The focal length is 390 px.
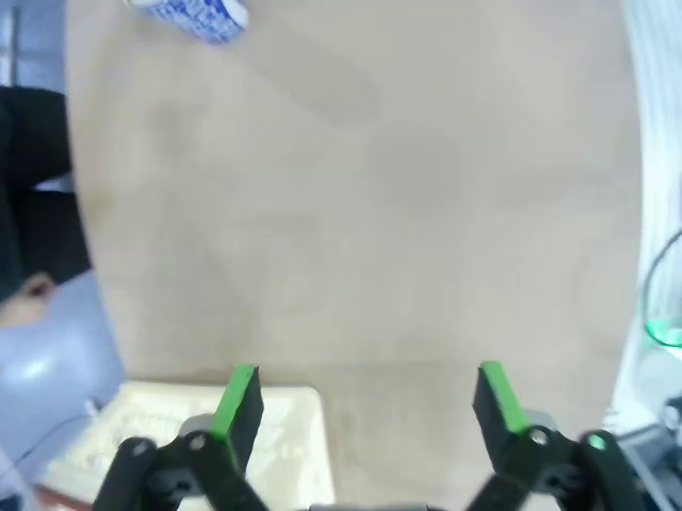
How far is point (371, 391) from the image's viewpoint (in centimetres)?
39.0

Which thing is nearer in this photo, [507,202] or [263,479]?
[263,479]

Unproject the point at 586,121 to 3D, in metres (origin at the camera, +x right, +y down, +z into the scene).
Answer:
(0.230, -0.131, 0.291)

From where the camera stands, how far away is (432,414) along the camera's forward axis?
1.291 feet

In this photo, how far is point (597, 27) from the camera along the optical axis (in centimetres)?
26.0

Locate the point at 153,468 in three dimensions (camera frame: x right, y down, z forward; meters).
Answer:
(-0.047, 0.052, 0.080)

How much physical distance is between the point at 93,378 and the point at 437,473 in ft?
5.710

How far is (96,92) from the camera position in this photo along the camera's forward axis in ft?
1.054

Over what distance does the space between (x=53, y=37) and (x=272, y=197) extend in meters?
1.650

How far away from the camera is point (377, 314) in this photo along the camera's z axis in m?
0.364

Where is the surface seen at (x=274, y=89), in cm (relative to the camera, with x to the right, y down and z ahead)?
(-5.6, -15.1, 31.2)

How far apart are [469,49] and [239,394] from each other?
31.8cm

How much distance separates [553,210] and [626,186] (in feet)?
0.297

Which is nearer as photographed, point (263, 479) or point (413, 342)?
point (263, 479)

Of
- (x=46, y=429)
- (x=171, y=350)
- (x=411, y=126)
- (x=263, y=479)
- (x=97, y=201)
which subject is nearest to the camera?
(x=263, y=479)

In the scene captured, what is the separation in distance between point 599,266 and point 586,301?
0.128 feet

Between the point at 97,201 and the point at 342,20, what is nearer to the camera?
the point at 342,20

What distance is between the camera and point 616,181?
0.304m

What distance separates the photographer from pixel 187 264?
36.7cm

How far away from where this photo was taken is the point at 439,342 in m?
0.367

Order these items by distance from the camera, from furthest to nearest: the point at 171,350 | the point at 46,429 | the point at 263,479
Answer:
1. the point at 46,429
2. the point at 171,350
3. the point at 263,479

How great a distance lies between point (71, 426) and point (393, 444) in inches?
83.24

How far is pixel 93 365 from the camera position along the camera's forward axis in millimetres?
1514
